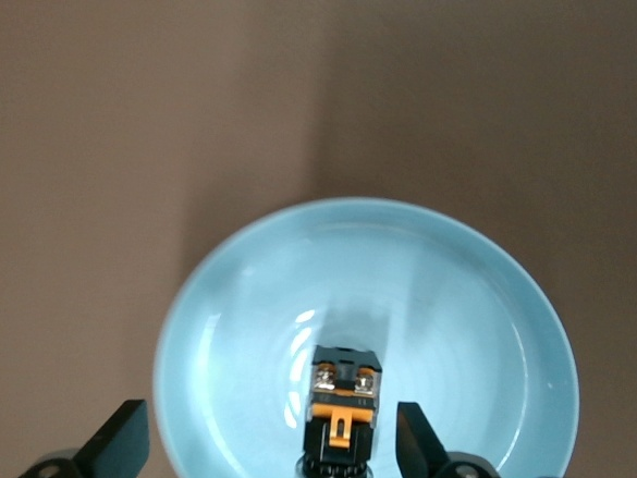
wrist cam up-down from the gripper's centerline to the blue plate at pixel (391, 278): Up 5.5cm
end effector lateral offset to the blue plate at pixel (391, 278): Right 5.1cm
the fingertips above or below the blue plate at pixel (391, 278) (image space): Below
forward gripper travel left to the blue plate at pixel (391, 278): 2.6cm
